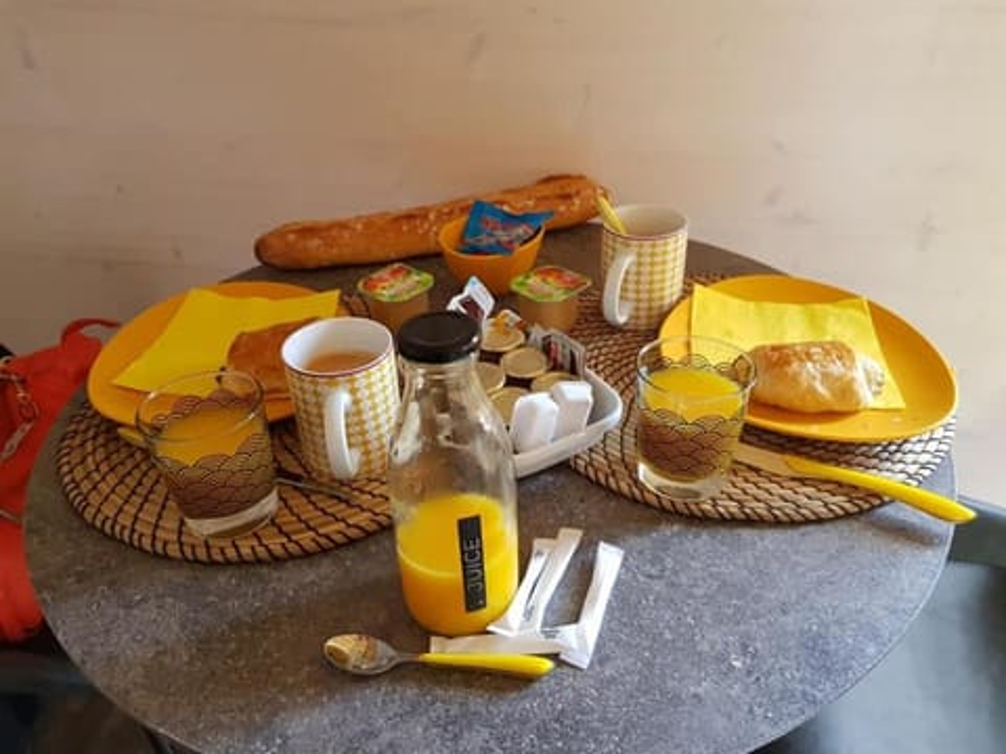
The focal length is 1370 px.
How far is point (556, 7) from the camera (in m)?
1.348
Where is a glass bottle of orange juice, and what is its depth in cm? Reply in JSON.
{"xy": [451, 480], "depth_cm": 91.6}
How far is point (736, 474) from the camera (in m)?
1.037
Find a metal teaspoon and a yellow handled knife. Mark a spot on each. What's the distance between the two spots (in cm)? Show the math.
Metal teaspoon: at (388, 658), depth ≈ 90.0 cm
Yellow handled knife: at (856, 480), depth ≈ 101.0 cm
Difference across the image ≈ 35.3 cm
Depth difference = 101.0 − 90.0 = 11.0 cm
Distance = √(difference across the image² + depth difference²) = √(35.3² + 11.0²) = 37.0 cm
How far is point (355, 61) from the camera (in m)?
1.409
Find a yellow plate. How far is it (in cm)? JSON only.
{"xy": [898, 352], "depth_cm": 115.0}
